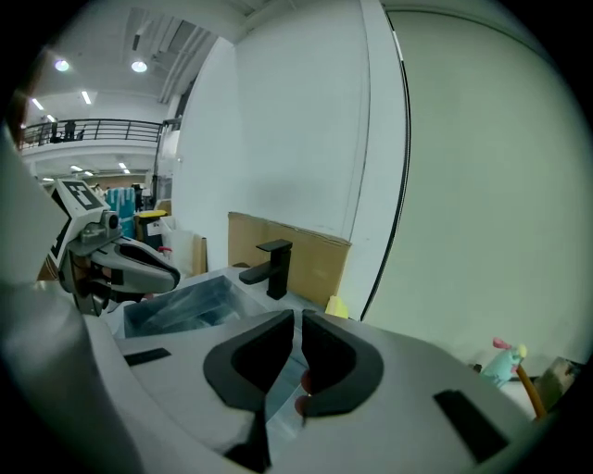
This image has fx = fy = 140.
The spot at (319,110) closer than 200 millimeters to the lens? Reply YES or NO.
NO
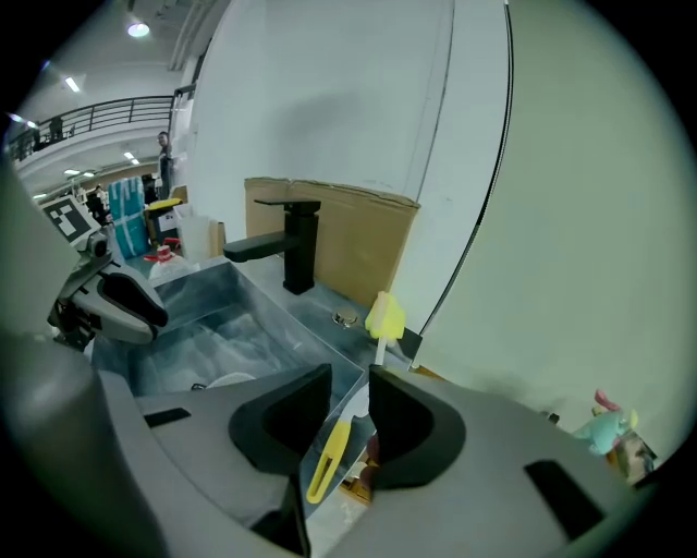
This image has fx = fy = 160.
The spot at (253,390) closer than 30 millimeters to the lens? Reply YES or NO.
NO
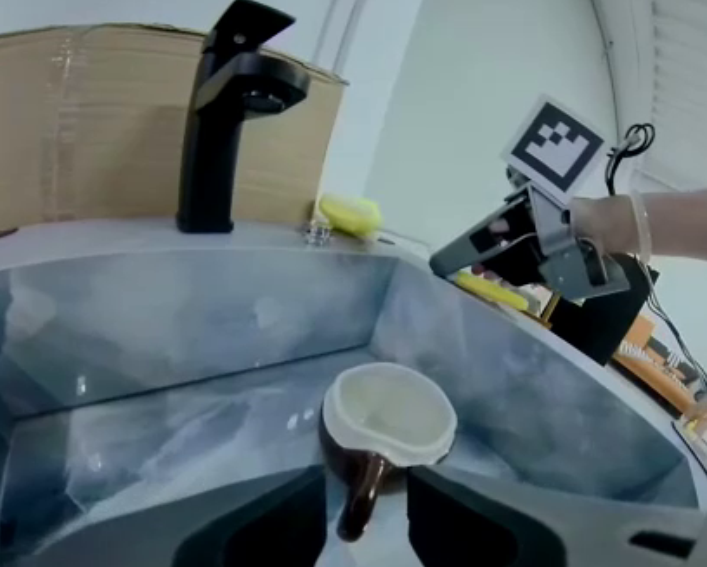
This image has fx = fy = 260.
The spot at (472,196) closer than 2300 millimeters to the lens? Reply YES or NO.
YES
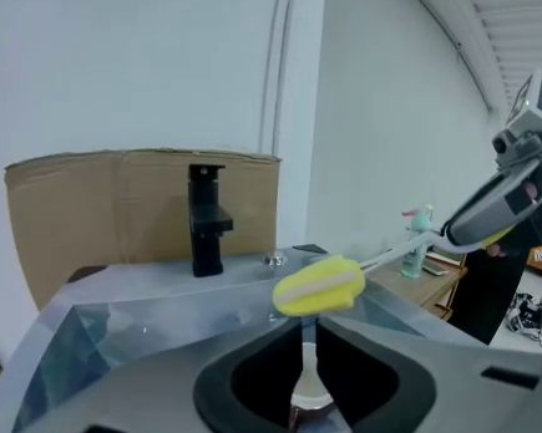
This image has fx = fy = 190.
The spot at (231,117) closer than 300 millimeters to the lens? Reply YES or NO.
NO
